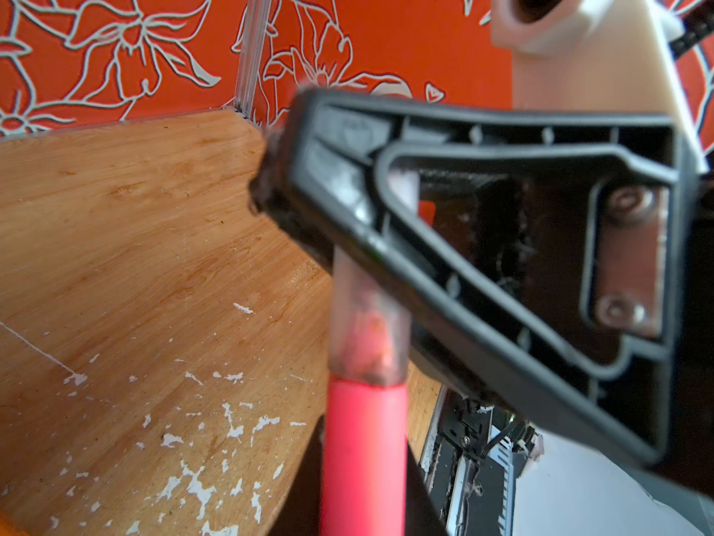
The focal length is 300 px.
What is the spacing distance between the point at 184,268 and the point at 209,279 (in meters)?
0.04

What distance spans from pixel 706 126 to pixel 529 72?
2.025 ft

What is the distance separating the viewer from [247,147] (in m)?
0.66

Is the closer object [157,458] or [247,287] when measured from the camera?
[157,458]

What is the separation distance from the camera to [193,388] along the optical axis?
0.33m

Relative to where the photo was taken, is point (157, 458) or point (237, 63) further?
point (237, 63)

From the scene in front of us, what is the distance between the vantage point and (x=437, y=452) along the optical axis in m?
0.40

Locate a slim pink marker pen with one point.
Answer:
[362,454]

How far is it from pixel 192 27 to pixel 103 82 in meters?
0.20

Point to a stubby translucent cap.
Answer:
[367,325]

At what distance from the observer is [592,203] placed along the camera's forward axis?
0.07m

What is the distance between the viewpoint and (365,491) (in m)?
0.06

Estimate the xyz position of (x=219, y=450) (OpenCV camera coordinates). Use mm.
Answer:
(-138, 170, 303)

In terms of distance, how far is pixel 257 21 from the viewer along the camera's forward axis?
2.215 ft

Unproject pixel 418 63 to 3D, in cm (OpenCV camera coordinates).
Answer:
(12.2, -38.1, 58.8)

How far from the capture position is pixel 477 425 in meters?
0.44

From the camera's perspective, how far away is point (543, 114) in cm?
6.2

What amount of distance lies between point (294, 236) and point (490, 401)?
58 millimetres
